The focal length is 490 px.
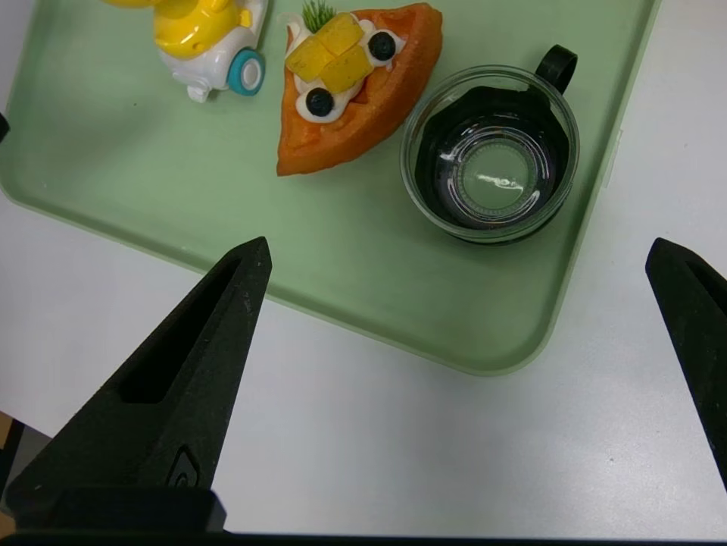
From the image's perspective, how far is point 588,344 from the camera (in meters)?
0.236

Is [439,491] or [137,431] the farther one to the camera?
[439,491]

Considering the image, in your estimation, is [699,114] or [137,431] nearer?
[137,431]

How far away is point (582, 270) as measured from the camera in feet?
0.785

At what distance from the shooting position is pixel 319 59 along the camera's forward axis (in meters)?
0.231

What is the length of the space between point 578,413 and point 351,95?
0.194 meters

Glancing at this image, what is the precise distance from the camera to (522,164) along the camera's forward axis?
0.247 metres

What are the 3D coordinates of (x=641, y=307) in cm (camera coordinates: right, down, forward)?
(13.7, 1.7, 22.9)

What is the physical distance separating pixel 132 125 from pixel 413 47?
0.202 metres

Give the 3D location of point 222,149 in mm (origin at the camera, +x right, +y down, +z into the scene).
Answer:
(-86, -76, 313)

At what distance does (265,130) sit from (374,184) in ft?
0.257

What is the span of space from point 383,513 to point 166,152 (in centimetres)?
25.5

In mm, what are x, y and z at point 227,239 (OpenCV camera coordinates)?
(-81, -20, 308)

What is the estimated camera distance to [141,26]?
0.338m

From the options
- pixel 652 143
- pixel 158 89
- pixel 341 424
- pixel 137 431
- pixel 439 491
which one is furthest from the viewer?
pixel 158 89

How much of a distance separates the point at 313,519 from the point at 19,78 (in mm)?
351

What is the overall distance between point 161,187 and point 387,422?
0.670ft

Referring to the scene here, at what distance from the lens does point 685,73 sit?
227mm

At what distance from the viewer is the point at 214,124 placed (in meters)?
0.316

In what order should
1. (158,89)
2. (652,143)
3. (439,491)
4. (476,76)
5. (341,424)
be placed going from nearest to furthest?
(476,76)
(652,143)
(439,491)
(341,424)
(158,89)

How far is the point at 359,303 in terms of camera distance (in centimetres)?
27.8

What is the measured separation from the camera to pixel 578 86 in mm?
243

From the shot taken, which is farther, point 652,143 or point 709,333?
point 652,143
